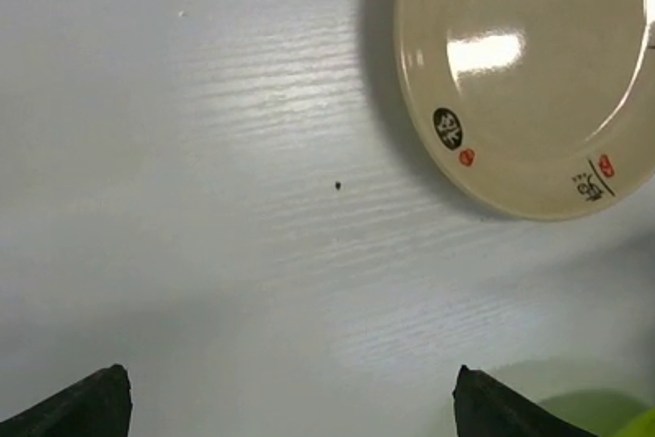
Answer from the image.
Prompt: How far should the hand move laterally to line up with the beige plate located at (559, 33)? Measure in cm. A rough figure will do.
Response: 11 centimeters to the right

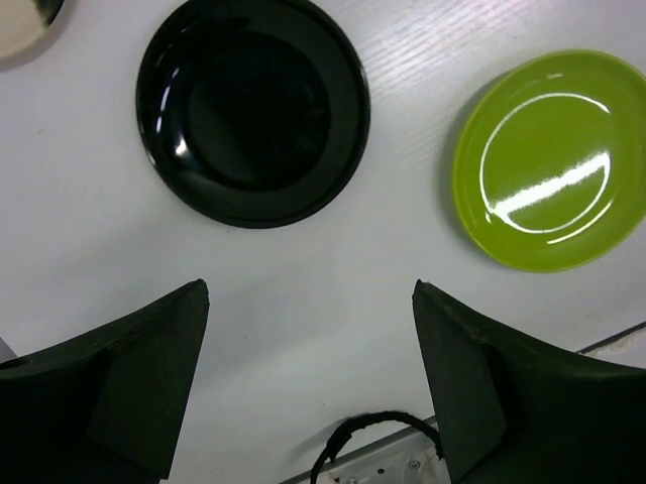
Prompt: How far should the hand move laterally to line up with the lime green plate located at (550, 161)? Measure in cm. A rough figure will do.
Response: 17 centimeters to the right

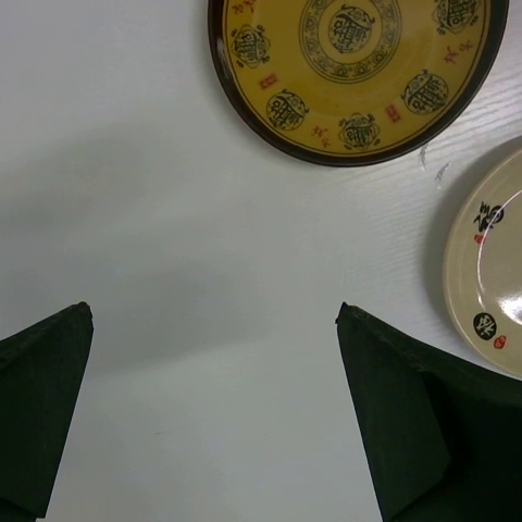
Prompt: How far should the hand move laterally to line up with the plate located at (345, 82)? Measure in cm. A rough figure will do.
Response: 7 centimeters to the right

